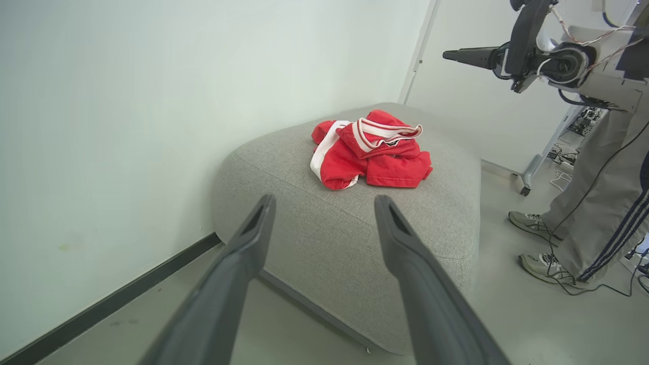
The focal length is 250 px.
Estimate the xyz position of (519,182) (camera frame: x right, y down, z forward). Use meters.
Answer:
(1.486, -0.103, 1.819)

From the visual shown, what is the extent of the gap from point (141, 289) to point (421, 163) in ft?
2.20

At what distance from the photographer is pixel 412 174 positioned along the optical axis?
462mm

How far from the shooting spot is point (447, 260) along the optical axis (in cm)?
37.8

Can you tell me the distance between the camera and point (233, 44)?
18.16 inches

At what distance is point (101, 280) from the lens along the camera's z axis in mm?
430

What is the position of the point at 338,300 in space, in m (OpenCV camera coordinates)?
(0.020, 0.199, 0.450)

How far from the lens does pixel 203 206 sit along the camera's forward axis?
581mm

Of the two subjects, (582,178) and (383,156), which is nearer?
(383,156)

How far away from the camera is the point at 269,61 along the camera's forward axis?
55.9cm

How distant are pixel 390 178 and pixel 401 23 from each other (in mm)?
1150

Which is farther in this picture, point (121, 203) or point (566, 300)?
point (566, 300)

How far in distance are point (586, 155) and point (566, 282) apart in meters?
0.51

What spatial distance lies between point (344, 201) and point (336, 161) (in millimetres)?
73

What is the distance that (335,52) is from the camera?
2.567 ft

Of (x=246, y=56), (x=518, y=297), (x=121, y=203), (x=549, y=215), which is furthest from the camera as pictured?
(x=549, y=215)

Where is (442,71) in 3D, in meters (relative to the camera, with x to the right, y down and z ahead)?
(0.793, -0.858, 1.626)

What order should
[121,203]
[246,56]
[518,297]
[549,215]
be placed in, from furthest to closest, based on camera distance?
[549,215], [518,297], [246,56], [121,203]

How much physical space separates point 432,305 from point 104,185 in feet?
1.65

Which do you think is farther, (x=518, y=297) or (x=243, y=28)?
(x=518, y=297)

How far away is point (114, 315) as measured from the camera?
467 mm

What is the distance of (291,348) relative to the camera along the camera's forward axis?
0.51m

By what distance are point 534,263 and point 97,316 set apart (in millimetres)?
1333
